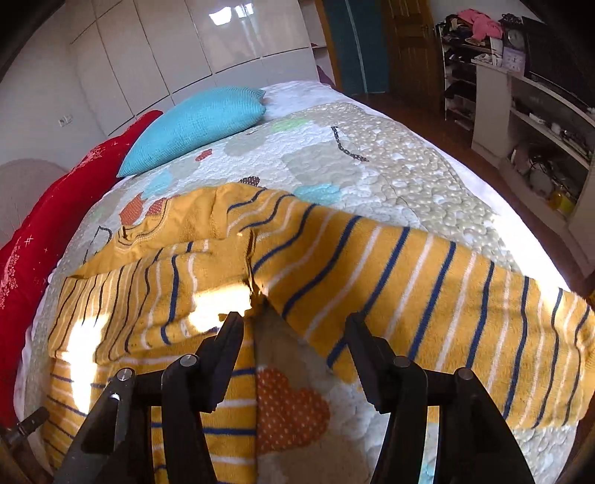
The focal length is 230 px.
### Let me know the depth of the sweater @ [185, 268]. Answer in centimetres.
18.6 cm

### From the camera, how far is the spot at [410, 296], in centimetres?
14.4 cm

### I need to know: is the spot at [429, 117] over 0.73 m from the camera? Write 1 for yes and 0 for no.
1

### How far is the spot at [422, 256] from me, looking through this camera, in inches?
6.0 in

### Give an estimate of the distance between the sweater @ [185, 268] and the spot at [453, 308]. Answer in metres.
0.216 m

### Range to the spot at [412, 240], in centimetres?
15.8 cm

